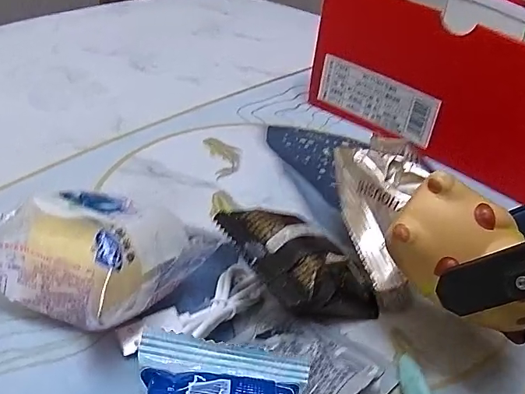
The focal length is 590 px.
[request] Turn the photo upside down with a half-turn. Is the dark brown packet located at 294,258 then to the left or right of the bread packet located at 83,258?
[reply] left
[request] A tool is carried from the bread packet located at 83,258 straight over to the dark brown packet located at 294,258. Does it head right or left in the picture?
[reply] right
